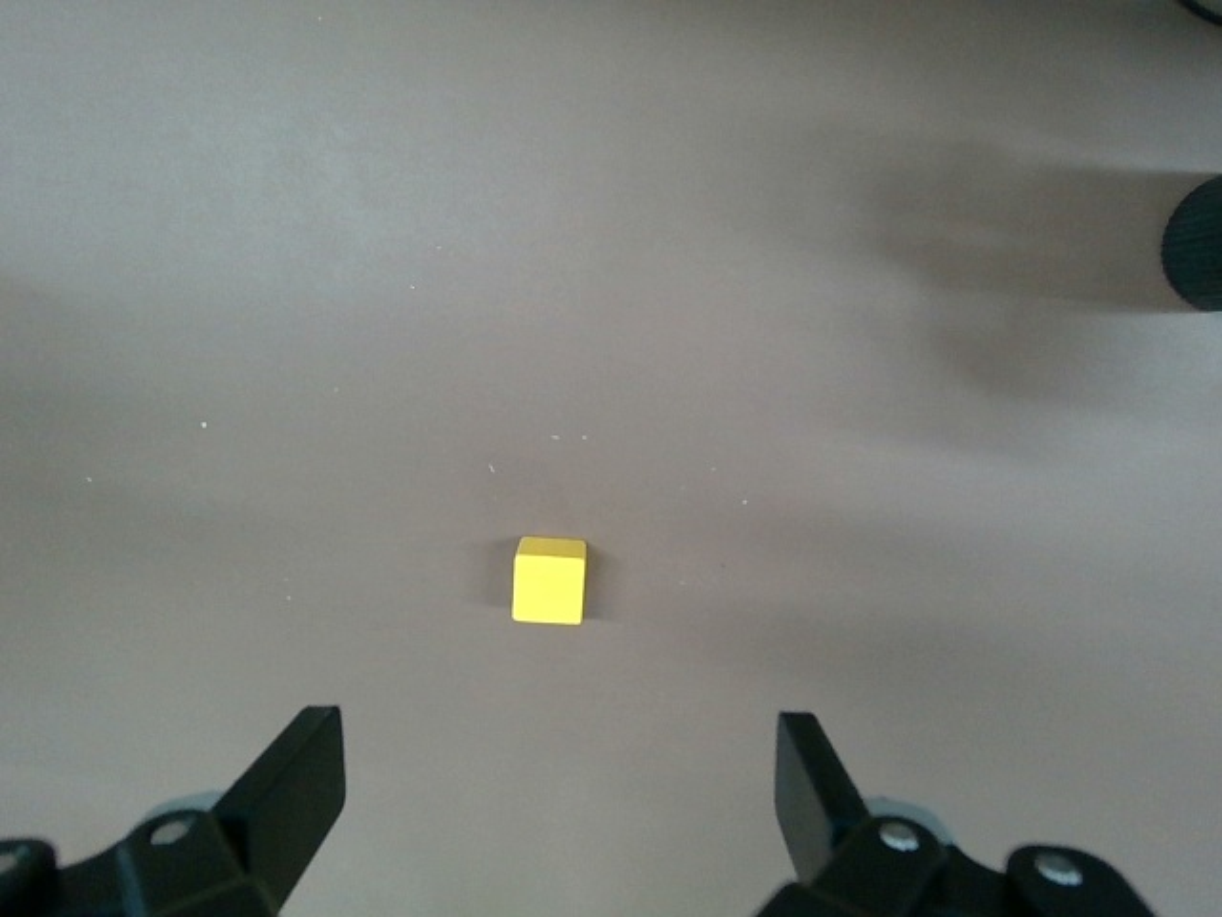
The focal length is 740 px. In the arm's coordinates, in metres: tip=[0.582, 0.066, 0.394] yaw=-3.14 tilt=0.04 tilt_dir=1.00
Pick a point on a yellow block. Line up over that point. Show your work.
Yellow block: at (548, 564)
Where the gripper would land: (606, 463)
Gap right in the image ≈ -0.042 m
Gap up in the image ≈ -0.066 m
Image right, in the arm's axes = (cos(yaw), sin(yaw)) = (cos(-3.14), sin(-3.14)) = (-1.000, -0.002)
Image up, in the arm's axes = (-sin(yaw), cos(yaw)) = (0.002, -1.000)
Move = gap right * image right + gap up * image up = -0.042 * (-1.000, -0.002) + (-0.066) * (0.002, -1.000) = (0.042, 0.066) m
New position = tip + move = (0.582, 0.066) + (0.042, 0.066) = (0.624, 0.132) m
Distance to move = sqrt(0.042^2 + 0.066^2) = 0.078 m
Lined up to begin with (within 0.02 m)? 0.078 >= 0.02, so no
